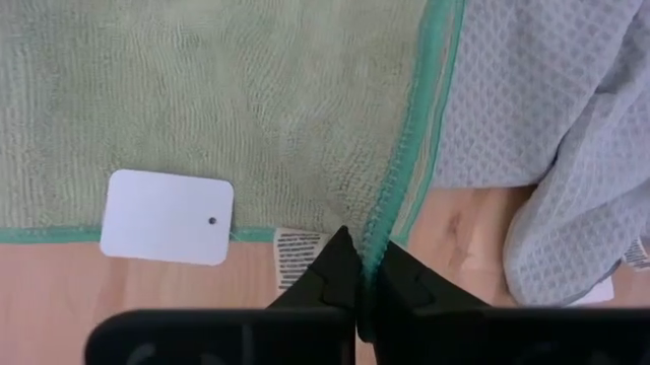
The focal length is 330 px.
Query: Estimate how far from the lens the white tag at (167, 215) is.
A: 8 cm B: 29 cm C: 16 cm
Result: C
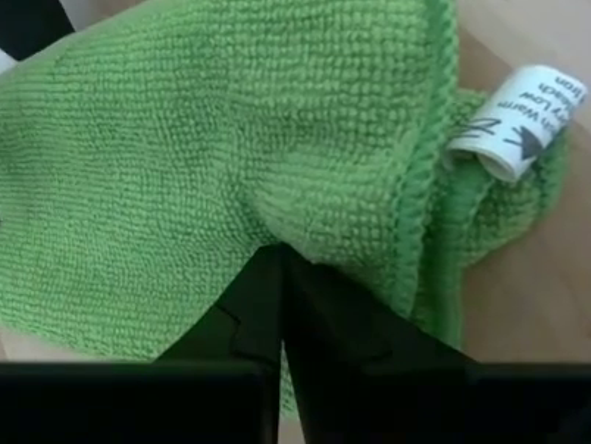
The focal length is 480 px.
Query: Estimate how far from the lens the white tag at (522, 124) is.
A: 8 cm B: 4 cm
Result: A
